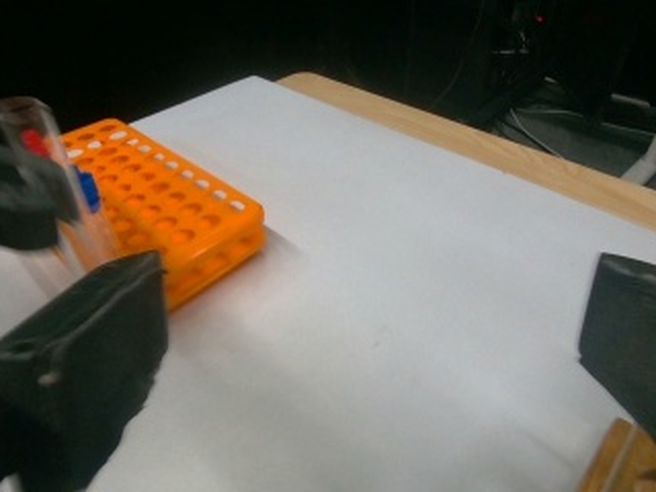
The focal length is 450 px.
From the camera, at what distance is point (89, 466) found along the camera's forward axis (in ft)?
0.207

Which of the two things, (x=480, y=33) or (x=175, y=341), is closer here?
(x=175, y=341)

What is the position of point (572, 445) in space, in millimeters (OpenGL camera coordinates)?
(131, -107, -237)

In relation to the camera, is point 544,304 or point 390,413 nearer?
point 390,413

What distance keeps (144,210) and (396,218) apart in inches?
8.11

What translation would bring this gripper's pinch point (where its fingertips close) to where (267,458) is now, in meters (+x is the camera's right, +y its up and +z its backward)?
(-0.041, -0.108, -0.127)

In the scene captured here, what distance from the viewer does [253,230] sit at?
0.329m

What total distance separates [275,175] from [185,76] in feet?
2.891

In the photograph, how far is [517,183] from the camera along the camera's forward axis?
0.420 meters

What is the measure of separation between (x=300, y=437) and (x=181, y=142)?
380mm

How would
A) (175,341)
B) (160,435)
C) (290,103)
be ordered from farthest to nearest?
(290,103), (175,341), (160,435)

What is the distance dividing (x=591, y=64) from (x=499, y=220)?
1552 mm

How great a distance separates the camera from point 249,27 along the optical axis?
4.283ft

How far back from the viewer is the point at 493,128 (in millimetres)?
1790

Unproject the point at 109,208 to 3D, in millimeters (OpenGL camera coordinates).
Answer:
(-169, 29, -343)

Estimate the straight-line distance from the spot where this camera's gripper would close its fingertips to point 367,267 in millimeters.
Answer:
234

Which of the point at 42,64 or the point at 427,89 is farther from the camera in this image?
the point at 427,89

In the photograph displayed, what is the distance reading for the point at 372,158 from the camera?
1.527 ft

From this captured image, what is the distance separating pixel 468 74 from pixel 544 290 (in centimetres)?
138.5

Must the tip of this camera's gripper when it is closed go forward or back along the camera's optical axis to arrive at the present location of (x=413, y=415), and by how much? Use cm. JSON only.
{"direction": "forward", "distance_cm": 14.2}

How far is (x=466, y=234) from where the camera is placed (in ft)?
1.209

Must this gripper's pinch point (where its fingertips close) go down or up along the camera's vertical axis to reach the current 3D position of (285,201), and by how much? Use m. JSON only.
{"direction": "up", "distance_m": 0.047}

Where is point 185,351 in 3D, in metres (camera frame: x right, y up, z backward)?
(-0.094, -0.070, -0.293)

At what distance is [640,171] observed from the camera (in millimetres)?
1463

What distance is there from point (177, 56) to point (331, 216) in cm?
95.7

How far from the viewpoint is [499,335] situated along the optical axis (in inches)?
11.54

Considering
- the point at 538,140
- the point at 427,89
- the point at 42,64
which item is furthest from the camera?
the point at 538,140
